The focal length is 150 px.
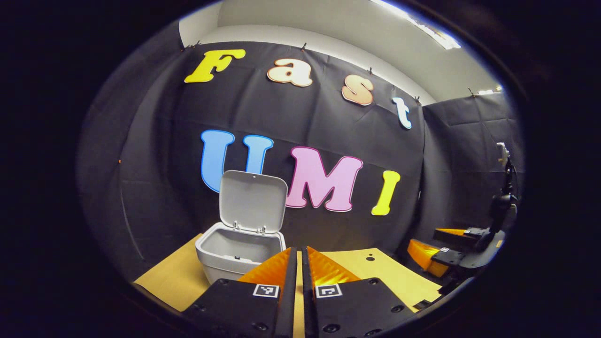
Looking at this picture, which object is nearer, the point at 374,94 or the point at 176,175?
the point at 176,175

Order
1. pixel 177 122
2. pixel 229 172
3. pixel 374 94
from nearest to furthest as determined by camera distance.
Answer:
pixel 229 172 → pixel 177 122 → pixel 374 94

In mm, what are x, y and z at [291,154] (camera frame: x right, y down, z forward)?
(-37, -95, 658)

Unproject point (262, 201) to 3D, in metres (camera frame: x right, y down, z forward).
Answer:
(-0.107, 0.089, 0.412)

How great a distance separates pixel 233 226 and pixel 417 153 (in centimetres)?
110.2

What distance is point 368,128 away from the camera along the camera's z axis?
2.329 ft

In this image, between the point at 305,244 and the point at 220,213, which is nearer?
the point at 220,213

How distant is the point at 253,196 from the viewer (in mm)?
405

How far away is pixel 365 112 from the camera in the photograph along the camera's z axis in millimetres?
704

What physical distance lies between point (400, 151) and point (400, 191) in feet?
0.910

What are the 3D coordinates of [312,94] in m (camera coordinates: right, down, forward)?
(0.066, -0.444, 0.647)

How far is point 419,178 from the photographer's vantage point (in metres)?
0.779

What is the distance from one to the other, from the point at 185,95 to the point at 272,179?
2.448 feet

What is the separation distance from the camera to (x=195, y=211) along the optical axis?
606mm

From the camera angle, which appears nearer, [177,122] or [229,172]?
[229,172]

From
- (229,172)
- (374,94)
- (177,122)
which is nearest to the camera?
(229,172)

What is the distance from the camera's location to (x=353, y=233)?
2.457 feet

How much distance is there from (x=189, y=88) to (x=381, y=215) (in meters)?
1.370

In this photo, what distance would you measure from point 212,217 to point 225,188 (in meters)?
0.383

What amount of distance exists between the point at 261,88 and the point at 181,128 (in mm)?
463

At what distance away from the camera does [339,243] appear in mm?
748

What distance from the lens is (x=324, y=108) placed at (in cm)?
66.2

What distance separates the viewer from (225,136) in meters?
0.584
